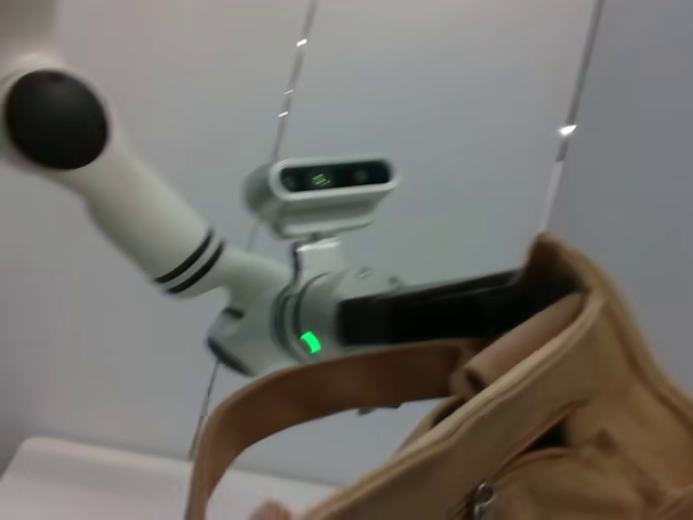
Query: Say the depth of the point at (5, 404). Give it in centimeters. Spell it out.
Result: Seventy-seven centimetres
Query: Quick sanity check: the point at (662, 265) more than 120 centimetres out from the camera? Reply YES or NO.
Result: NO
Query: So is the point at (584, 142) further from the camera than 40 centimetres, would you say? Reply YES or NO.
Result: YES
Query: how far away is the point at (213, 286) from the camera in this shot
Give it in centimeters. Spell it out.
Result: Forty-seven centimetres
